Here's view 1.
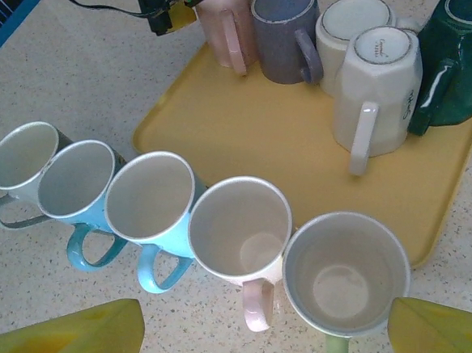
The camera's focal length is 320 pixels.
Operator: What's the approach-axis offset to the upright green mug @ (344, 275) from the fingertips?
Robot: 17.1 centimetres.
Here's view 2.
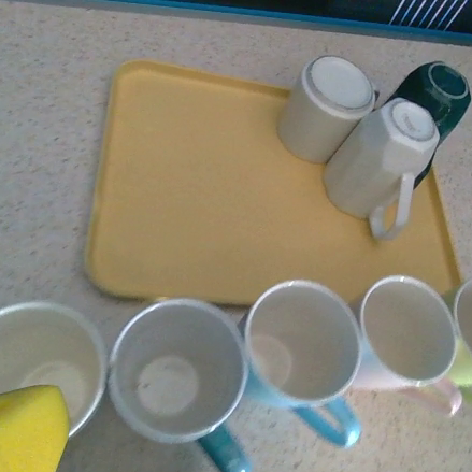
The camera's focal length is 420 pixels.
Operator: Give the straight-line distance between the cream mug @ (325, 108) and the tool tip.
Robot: 36.3 centimetres.
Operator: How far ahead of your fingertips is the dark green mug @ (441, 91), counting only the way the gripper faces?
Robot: 37.6 centimetres.
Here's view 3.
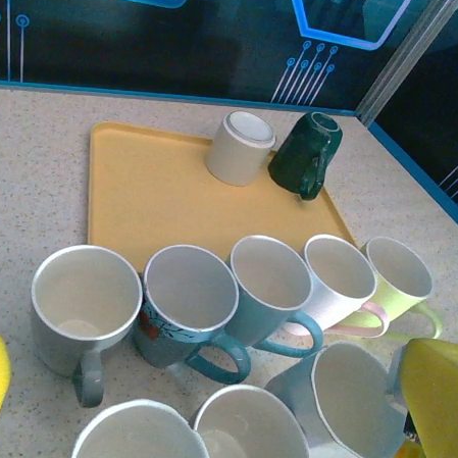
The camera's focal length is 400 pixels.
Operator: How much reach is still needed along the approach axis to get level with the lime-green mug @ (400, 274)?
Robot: 31.7 centimetres.
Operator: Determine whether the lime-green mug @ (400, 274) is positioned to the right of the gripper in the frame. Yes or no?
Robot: Yes.
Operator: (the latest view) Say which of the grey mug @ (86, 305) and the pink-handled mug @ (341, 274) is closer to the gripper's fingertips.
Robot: The grey mug.
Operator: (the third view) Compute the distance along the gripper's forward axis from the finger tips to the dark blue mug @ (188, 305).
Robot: 23.5 centimetres.
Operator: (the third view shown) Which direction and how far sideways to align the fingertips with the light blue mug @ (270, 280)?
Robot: 6.9 centimetres right.
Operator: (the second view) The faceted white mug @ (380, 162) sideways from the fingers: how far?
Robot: 9.7 centimetres right.
